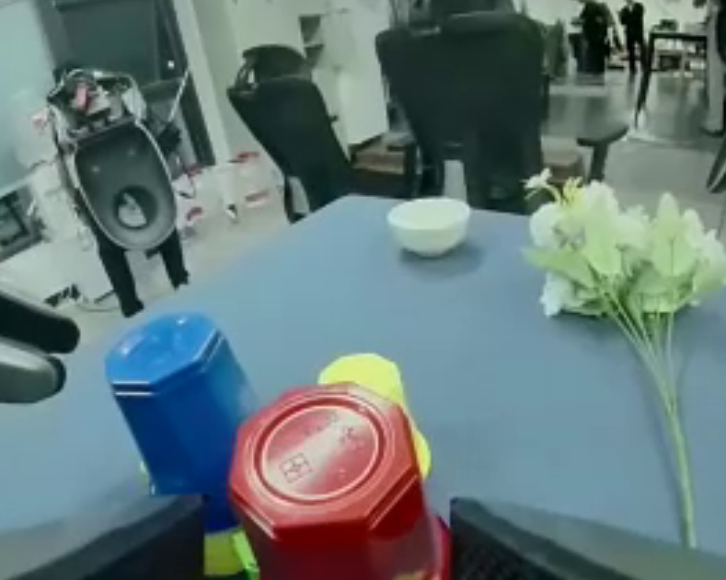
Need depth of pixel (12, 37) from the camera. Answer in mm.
Maybe 1970 mm.
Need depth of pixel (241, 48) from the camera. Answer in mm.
Maybe 2541 mm.
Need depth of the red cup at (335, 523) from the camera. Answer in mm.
Maybe 81 mm.
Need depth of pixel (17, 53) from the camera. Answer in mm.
Maybe 2029 mm.
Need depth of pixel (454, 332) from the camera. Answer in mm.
Maybe 384 mm.
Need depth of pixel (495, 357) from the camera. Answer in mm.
Maybe 347 mm.
